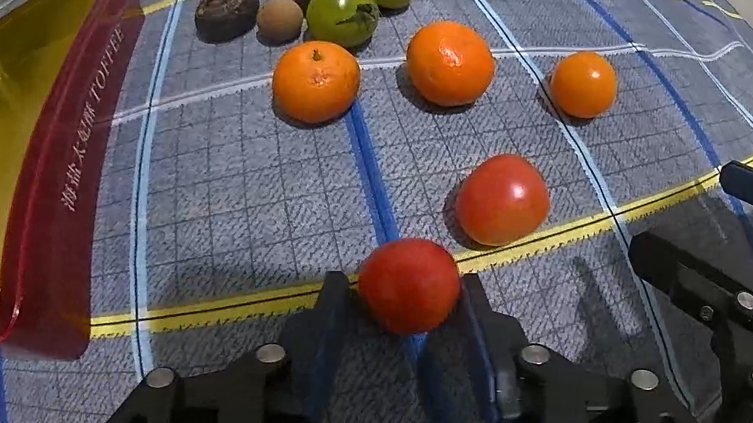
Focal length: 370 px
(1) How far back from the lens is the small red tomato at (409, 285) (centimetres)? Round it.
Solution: I'd say 10 centimetres.
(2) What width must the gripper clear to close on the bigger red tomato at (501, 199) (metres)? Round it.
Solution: That'd be about 0.04 metres.
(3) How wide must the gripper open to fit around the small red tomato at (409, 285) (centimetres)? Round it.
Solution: Close to 3 centimetres.
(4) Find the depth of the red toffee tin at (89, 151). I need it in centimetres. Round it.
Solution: Estimated at 13 centimetres.
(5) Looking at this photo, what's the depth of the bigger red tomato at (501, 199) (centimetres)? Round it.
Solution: I'd estimate 12 centimetres.
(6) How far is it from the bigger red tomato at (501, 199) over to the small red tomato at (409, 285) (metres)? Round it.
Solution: That's roughly 0.04 metres.
